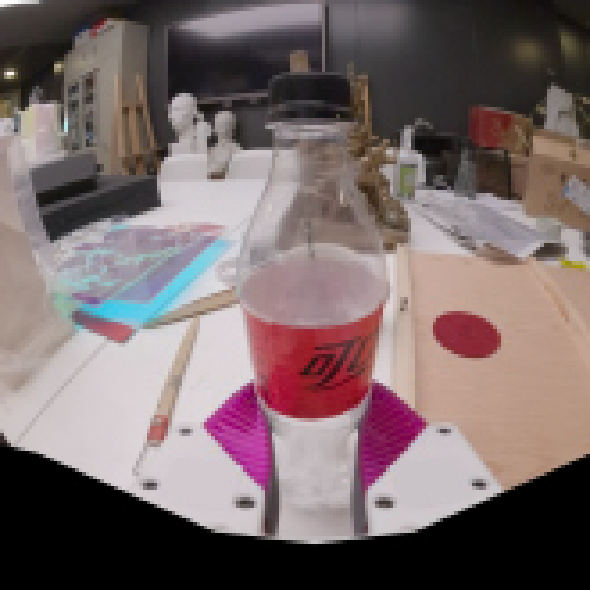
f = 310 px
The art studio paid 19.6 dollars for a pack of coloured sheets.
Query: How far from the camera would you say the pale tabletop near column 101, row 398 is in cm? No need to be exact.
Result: around 27 cm
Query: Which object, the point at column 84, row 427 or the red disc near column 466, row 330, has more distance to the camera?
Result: the red disc near column 466, row 330
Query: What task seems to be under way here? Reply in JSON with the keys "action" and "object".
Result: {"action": "gripping", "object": "plastic bottle"}
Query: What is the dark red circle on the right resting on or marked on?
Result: A light wooden board
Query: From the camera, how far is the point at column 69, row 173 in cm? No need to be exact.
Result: around 74 cm
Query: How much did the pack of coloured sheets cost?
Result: The pack of coloured sheets cost 19.6 dollars.
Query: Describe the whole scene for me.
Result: A gripper with purple ridged fingers is at a clear bottle with a black cap and a red label, in front of a white table. The table is cluttered with colourful sheets, papers, a wooden board and a slim tool. Behind it are white busts, a large dark screen and a wooden easel.
